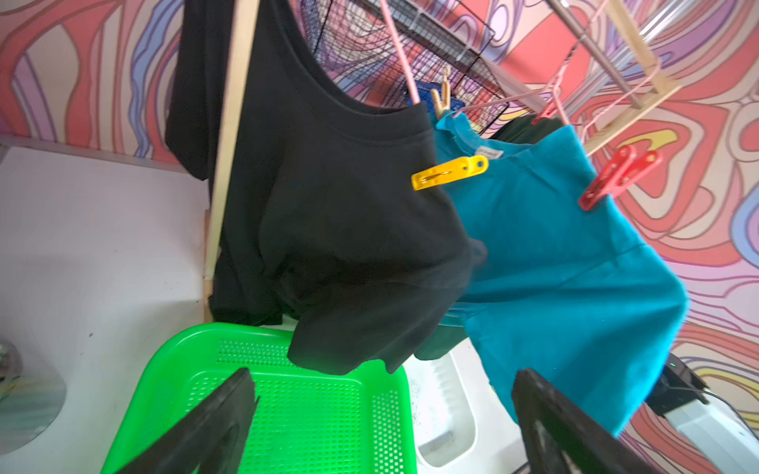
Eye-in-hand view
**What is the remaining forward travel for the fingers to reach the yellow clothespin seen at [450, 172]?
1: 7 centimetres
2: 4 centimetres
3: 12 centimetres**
3

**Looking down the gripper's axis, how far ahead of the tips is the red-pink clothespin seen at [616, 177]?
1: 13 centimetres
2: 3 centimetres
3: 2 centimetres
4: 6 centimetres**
1

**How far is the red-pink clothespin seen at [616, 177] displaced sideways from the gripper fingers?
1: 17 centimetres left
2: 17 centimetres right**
2

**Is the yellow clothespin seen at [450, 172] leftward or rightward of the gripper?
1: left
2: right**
2

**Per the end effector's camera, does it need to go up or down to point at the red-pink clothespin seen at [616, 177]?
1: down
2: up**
2

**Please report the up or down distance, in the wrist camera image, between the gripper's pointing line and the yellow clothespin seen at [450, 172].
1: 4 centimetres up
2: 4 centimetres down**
1

